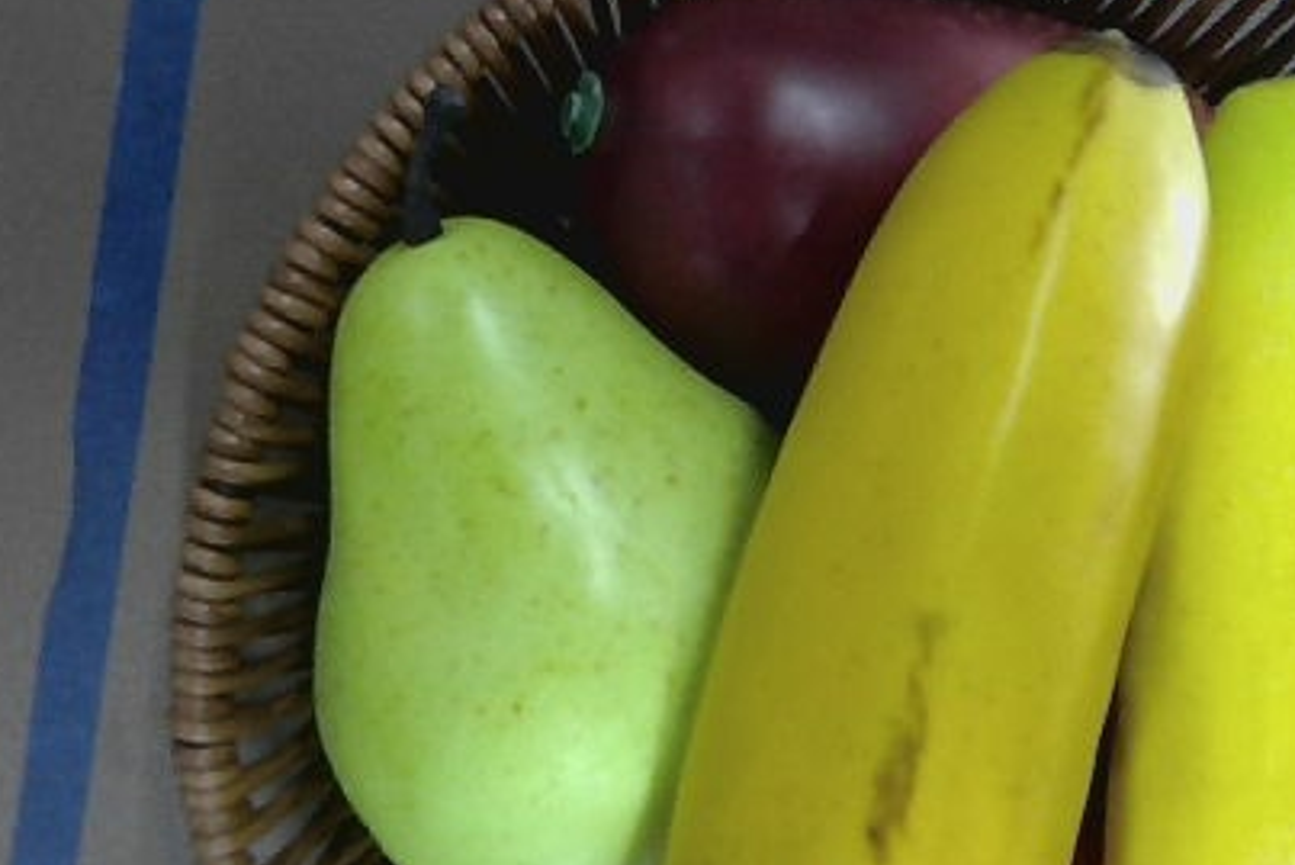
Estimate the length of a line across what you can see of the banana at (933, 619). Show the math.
True size ≈ 4.1 cm
Endpoints: (738, 582), (1116, 655)
Apparent size = √((1116 − 738)² + (655 − 582)²) = 385 px
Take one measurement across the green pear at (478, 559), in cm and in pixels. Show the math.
True size ≈ 5.0 cm
Endpoints: (333, 519), (714, 625)
Apparent size = √((714 − 333)² + (625 − 519)²) = 395 px
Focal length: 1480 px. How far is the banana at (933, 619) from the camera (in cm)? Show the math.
Depth = focal length × true size ÷ apparent size = 1480 × 4.1 ÷ 385 = 15.8 cm
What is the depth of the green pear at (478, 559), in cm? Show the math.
Depth = focal length × true size ÷ apparent size = 1480 × 5.0 ÷ 395 = 18.7 cm
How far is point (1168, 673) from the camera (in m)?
0.165
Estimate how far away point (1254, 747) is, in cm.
16.1
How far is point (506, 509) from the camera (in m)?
0.177
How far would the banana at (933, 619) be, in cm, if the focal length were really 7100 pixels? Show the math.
Depth = focal length × true size ÷ apparent size = 7100 × 4.1 ÷ 385 = 75.6 cm
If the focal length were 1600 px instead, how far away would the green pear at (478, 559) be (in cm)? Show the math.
Depth = focal length × true size ÷ apparent size = 1600 × 5.0 ÷ 395 = 20.3 cm
